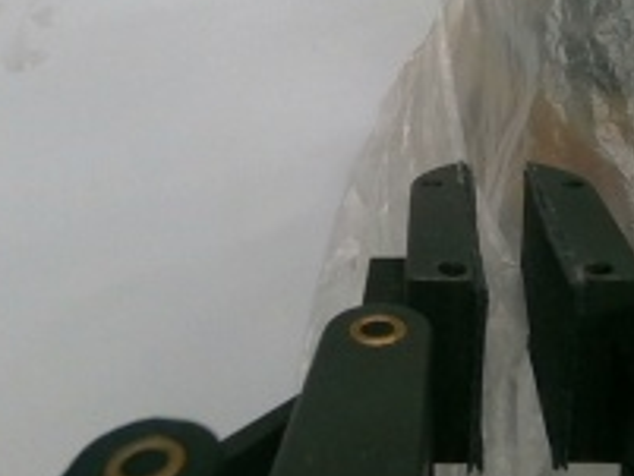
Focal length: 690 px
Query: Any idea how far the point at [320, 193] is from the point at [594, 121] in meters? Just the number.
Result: 0.105
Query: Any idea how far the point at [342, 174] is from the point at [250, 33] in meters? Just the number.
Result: 0.072
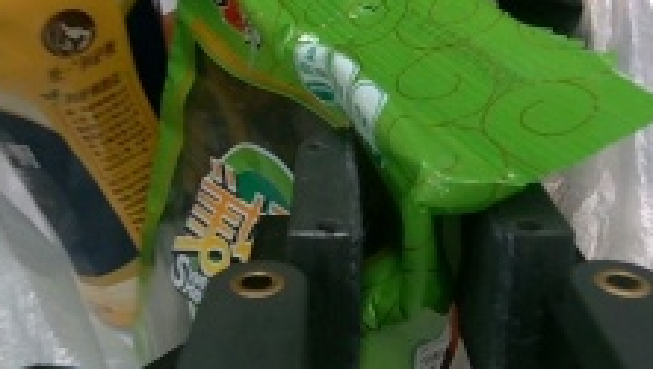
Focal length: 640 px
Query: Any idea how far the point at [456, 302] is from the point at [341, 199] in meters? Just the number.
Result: 0.024
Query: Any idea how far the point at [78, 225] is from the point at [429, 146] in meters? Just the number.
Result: 0.128
